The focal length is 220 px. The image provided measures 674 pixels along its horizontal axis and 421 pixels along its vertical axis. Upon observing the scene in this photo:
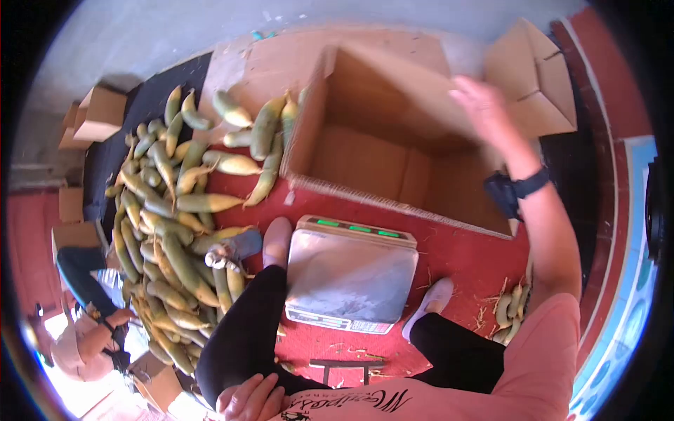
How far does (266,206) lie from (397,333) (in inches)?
24.23

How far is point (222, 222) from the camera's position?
25.24 inches

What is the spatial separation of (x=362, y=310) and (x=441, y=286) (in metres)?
0.278

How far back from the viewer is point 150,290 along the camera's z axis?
1.670 feet

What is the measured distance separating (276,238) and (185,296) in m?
0.351

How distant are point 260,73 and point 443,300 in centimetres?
97.9

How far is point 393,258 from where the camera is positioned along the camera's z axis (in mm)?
536

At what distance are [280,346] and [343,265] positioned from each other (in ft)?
1.481

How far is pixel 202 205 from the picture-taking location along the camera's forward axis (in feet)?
1.864

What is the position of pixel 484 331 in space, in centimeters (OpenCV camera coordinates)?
(63.8, 51.3, 64.8)

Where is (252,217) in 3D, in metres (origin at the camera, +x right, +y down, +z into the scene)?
(-0.257, 0.016, 0.637)

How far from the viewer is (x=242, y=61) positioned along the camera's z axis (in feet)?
1.986

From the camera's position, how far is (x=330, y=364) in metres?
0.670

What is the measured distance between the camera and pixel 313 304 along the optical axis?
54.9 cm

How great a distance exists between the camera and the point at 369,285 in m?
0.536

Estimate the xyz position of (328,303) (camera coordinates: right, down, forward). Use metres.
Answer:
(-0.018, 0.248, 0.546)

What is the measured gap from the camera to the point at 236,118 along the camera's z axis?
0.581 metres

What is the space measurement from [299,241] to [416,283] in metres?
0.394
